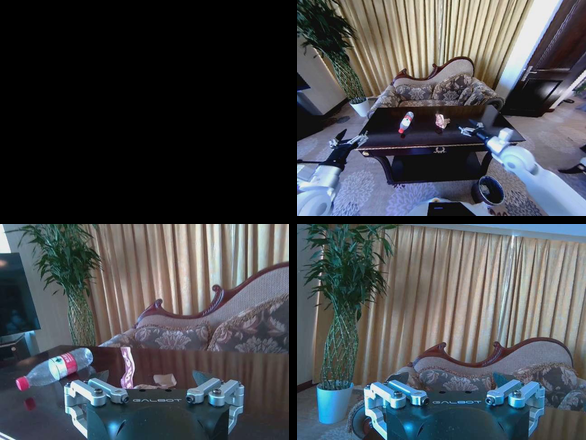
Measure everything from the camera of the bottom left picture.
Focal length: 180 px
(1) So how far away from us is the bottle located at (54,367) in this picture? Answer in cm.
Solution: 48.4 cm
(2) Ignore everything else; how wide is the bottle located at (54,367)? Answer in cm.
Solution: 6.3 cm
